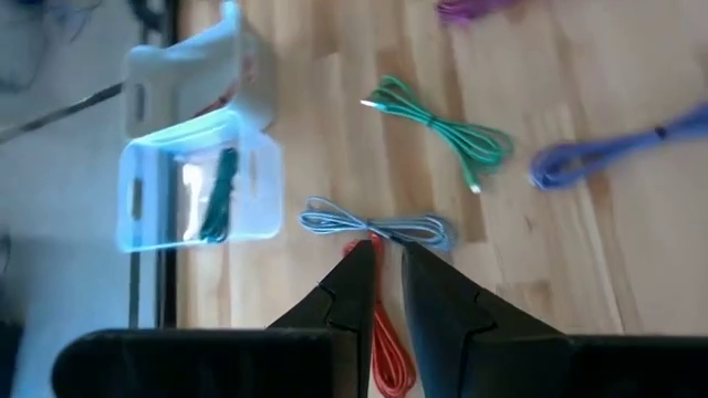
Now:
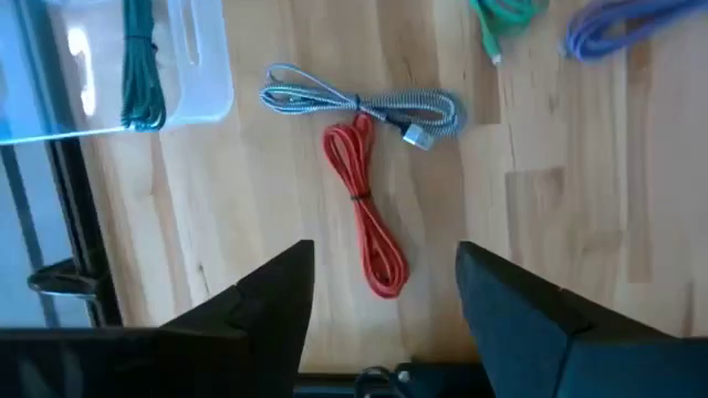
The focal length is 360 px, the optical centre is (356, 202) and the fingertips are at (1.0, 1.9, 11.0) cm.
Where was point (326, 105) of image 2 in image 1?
[347, 227]
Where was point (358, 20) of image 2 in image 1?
[373, 165]
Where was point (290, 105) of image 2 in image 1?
[321, 226]
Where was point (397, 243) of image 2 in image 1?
[403, 347]
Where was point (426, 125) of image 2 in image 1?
[422, 242]
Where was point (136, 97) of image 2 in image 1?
[211, 219]
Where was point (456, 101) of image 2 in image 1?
[446, 223]
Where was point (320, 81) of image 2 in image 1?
[342, 209]
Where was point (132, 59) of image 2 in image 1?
[214, 194]
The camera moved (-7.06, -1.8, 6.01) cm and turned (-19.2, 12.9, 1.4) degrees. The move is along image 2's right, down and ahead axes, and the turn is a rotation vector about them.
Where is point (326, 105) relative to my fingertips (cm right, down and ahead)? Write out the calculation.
In image 1: (347, 227)
Lens distortion: small
With the camera's turn undone = (347, 227) rotated by (19.2, -12.9, -1.4) degrees = (261, 104)
Shift in x = 261 - 326 = -65 px
Pixels from centre = 261 - 356 = -95 px
Depth = (focal length * move right - pixels from centre * move ahead) / shift = (360 * (-7.06) - (-95) * 6.01) / (-65) = (-2541.6 - (-570.95)) / (-65) = -1970.65 / (-65) = 30.3 cm
Right of the camera = (x - centre x) * depth / focal length = (326 - 356) * 30.3 / 360 = -2.5 cm
Down from the camera = (y - centre y) * depth / focal length = (105 - 202) * 30.3 / 360 = -8.2 cm
From the fingertips = (right, down, depth) - fingertips = (-2.5, -8.2, 30.3) - (1.0, 1.9, 11.0) = (-3.5, -10.1, 19.3) cm
If I closed now, would that point be between the fingertips? no
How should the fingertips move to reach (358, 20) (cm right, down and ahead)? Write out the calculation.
In image 1: (373, 165)
Lens distortion: small
With the camera's turn undone = (373, 165) rotated by (19.2, -12.9, -1.4) degrees = (285, 32)
Shift in x = 285 - 358 = -73 px
Pixels from centre = 285 - 356 = -71 px
Depth = (focal length * move right - pixels from centre * move ahead) / shift = (360 * (-7.06) - (-71) * 6.01) / (-73) = (-2541.6 - (-426.71)) / (-73) = -2114.89 / (-73) = 29.0 cm
Right of the camera = (x - centre x) * depth / focal length = (358 - 356) * 29.0 / 360 = 0.2 cm
Down from the camera = (y - centre y) * depth / focal length = (20 - 202) * 29.0 / 360 = -14.7 cm
From the fingertips = (right, down, depth) - fingertips = (0.2, -14.7, 29.0) - (1.0, 1.9, 11.0) = (-0.8, -16.6, 18.0) cm
If I closed now, would that point be between the fingertips? no
